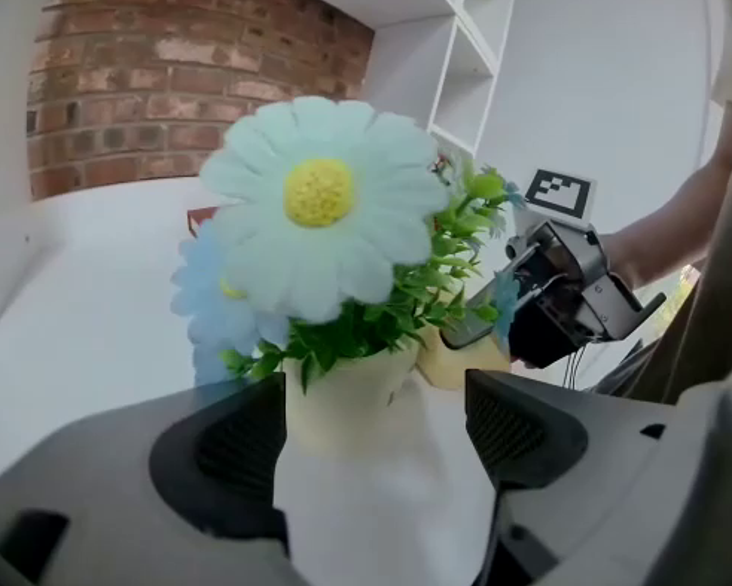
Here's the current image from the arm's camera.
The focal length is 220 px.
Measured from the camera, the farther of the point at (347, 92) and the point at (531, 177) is the point at (347, 92).
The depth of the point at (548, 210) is 13.7 centimeters.
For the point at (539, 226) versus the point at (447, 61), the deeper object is the point at (447, 61).
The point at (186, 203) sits 33.9 centimeters from the camera.
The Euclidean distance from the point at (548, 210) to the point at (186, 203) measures 53.1 centimeters.
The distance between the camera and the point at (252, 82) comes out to 33.9 centimeters.
